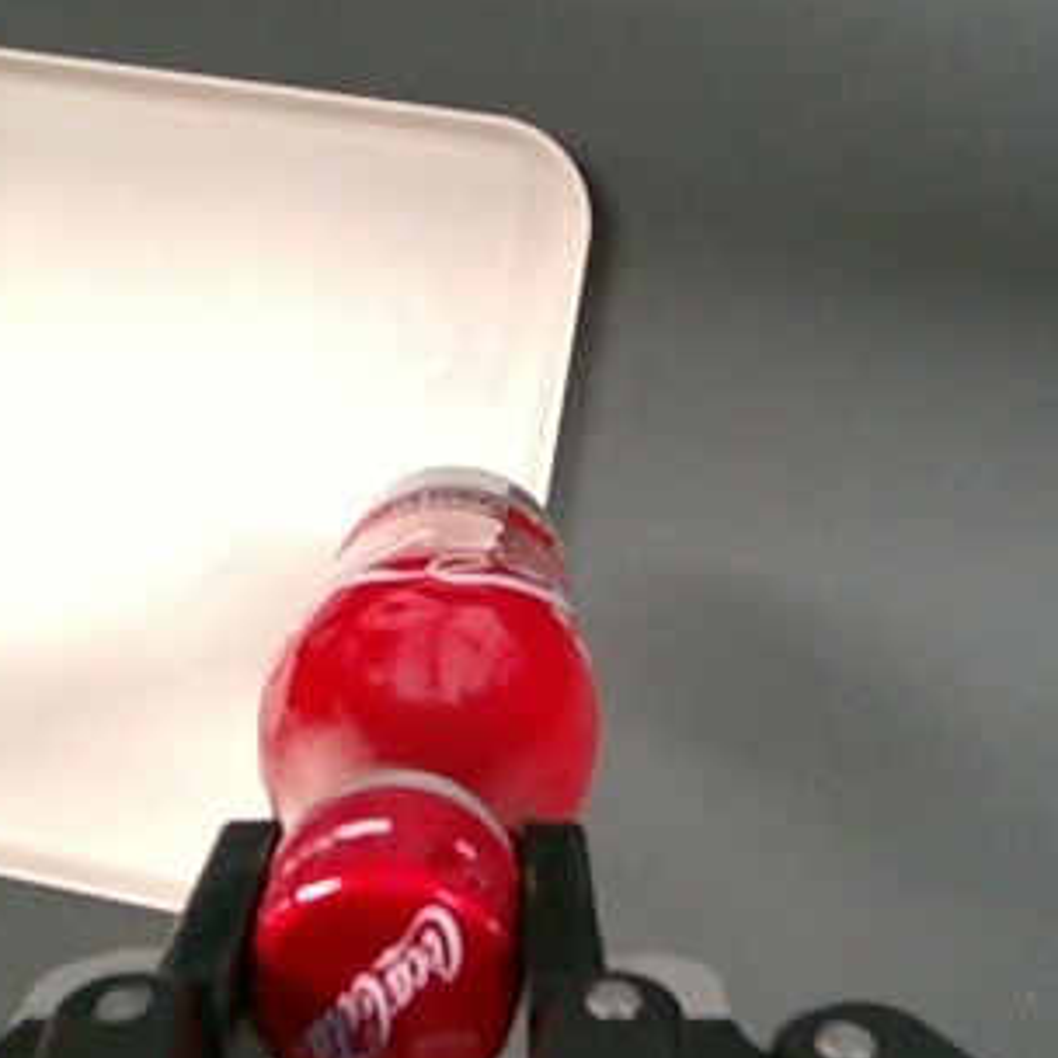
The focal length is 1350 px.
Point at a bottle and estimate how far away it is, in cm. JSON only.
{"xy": [433, 704], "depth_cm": 17.2}
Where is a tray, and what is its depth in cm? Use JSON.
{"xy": [60, 349], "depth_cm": 44.6}
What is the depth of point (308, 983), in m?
0.128
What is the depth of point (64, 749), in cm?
44.1
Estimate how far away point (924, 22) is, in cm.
42.5
